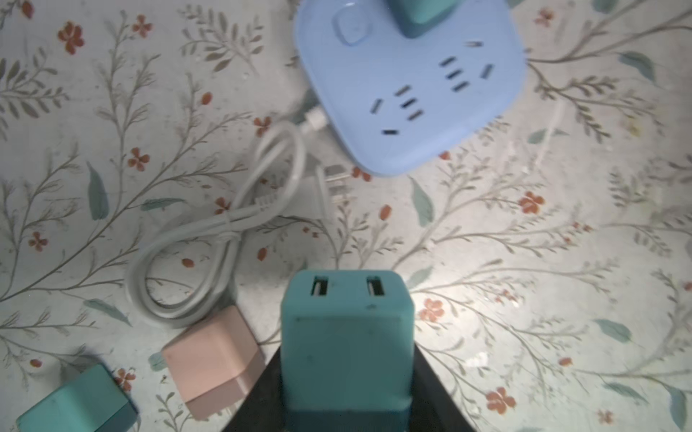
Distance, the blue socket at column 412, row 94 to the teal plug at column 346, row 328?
104mm.
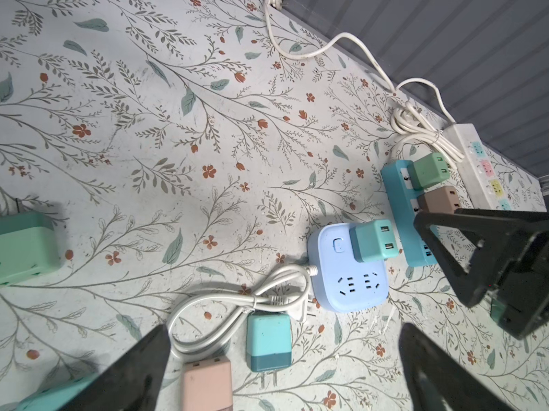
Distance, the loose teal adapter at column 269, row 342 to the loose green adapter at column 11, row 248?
218mm.
